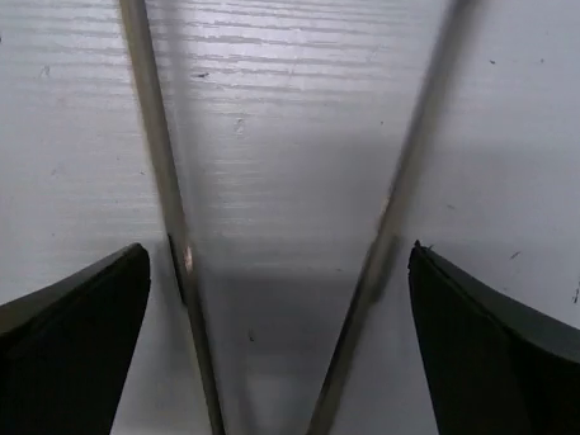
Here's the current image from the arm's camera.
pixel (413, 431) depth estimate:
16.9 centimetres
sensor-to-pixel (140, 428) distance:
17.0 centimetres
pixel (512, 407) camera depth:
8.1 centimetres
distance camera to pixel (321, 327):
16.1 centimetres
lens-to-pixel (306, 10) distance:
14.1 centimetres
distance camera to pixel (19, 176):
15.3 centimetres
